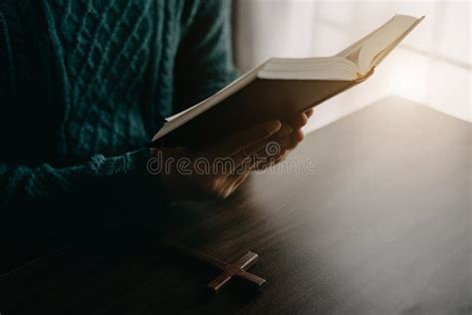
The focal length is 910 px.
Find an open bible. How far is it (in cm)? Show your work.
Pixel: (282, 89)
Endpoints: (152, 145), (423, 17)
Apparent span = √((423 − 152)² + (145 − 17)²) = 300 px
Physical span ≈ 27.0 cm
Distance = focal length × physical span ÷ apparent span = 910 × 27.0 ÷ 300 = 81.9 cm
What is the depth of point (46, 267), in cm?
85.6
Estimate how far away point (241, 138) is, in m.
0.884
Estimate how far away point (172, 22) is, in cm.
115.4
